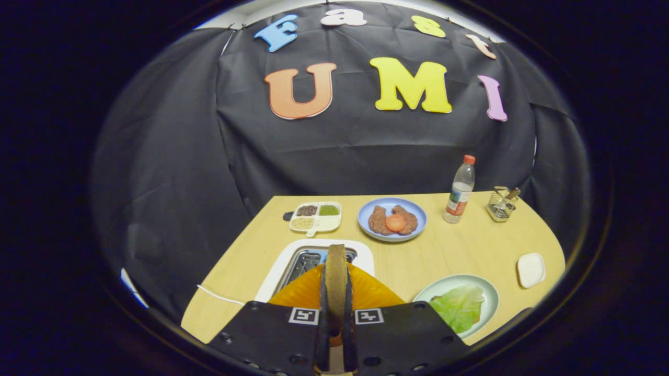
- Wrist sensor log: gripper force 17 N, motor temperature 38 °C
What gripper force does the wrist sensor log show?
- 17 N
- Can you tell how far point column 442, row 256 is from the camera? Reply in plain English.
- 33.5 cm, roughly.
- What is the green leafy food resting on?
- The green leafy food is on a pale green plate.
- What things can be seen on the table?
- A bottle, plates of food, a divided tray, a clear container, a small white dish and a white appliance
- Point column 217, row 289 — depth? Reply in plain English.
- Maybe 25.8 cm.
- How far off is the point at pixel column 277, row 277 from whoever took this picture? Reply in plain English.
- The camera is 16.7 cm from the point at pixel column 277, row 277.
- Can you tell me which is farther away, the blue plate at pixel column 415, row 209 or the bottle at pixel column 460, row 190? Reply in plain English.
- Probably the blue plate.
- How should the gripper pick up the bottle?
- Grip it gently around the middle and keep it upright so it doesn't tip or get crushed.
